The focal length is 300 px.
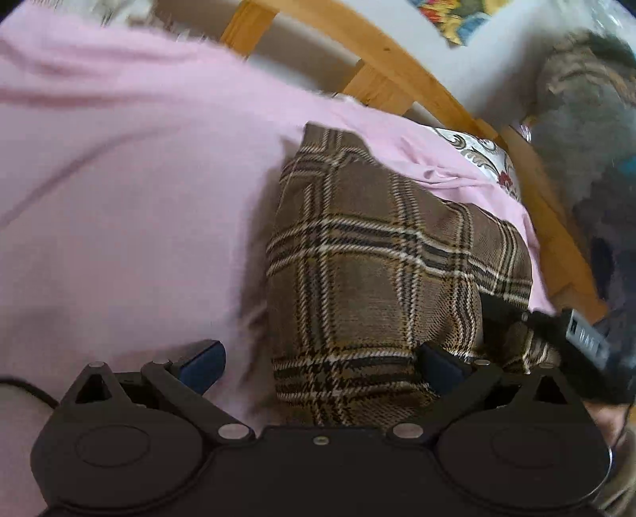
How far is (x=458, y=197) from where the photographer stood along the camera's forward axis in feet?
1.098

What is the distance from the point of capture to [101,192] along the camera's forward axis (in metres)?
0.110

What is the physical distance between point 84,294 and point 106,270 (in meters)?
0.015

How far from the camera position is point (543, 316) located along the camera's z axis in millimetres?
165

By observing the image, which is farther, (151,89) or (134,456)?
(151,89)

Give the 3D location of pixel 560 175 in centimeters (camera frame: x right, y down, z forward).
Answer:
(43.5, -18.5, 39.7)

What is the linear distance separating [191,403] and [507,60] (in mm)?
750

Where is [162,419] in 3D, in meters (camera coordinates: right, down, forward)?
(-0.039, 0.034, 0.058)

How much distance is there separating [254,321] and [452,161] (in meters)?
0.337

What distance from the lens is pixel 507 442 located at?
0.049 meters

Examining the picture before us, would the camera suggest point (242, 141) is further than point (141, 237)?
Yes

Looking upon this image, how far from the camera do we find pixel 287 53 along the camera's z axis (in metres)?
0.324

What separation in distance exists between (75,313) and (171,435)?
0.073m

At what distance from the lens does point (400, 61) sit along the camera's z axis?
34.5 centimetres

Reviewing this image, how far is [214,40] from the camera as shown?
0.829ft

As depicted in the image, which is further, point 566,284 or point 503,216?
point 566,284

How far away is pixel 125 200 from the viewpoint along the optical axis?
4.62 inches
